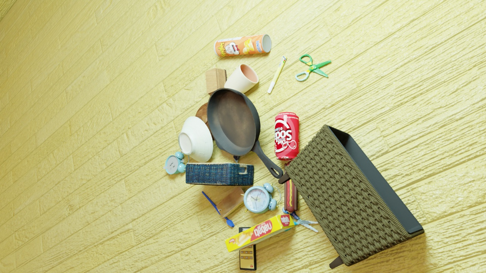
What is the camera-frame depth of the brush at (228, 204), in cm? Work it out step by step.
Edge pixels: (219, 213), (244, 191)
True size across the view ≈ 11.1 cm
Size in the image = √((244 - 219)² + (213 - 191)²) = 33 px
Focal length ≈ 350 px
Distance = focal length × true size / size in the image = 350 × 11.1 / 33 = 117.7 cm
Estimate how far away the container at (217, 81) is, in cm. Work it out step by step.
Edge pixels: (210, 69), (210, 94)
True size across the view ≈ 9.3 cm
Size in the image = 94 - 69 = 25 px
Distance = focal length × true size / size in the image = 350 × 9.3 / 25 = 130.2 cm
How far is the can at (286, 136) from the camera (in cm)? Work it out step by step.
Edge pixels: (286, 112), (286, 160)
True size across the view ≈ 14.9 cm
Size in the image = 160 - 112 = 48 px
Distance = focal length × true size / size in the image = 350 × 14.9 / 48 = 108.6 cm
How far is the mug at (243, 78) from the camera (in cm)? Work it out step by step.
Edge pixels: (225, 88), (248, 65)
True size across the view ≈ 11.3 cm
Size in the image = √((248 - 225)² + (88 - 65)²) = 33 px
Distance = focal length × true size / size in the image = 350 × 11.3 / 33 = 119.8 cm
